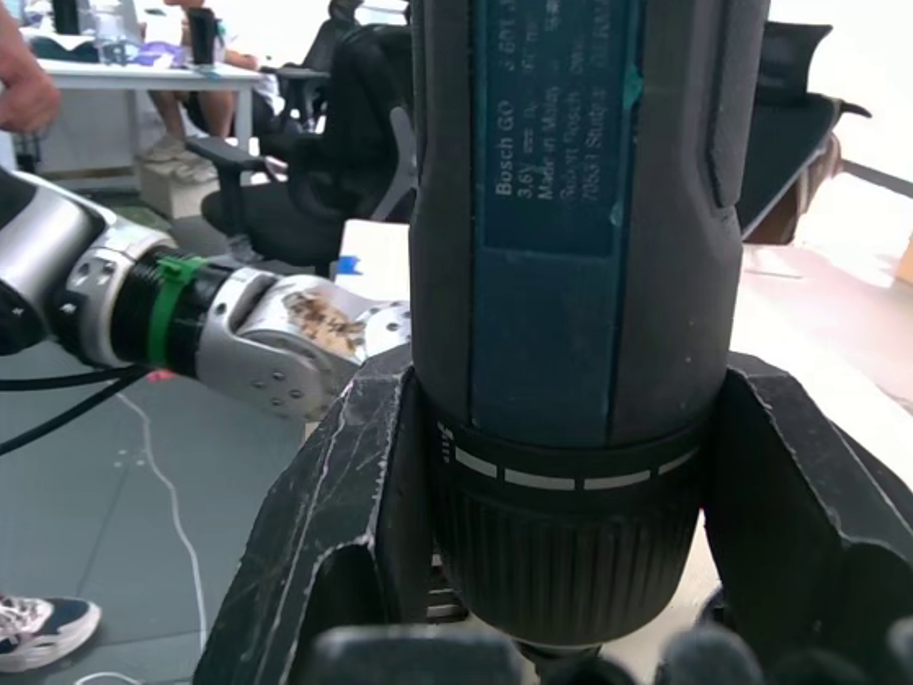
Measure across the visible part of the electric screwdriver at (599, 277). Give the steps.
Real size ≈ 3.5 cm
Edges: (412, 277), (737, 277)
Size in pixels = 737 - 412 = 325 px
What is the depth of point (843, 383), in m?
0.47
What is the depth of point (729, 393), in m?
0.08
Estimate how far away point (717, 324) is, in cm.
7.0
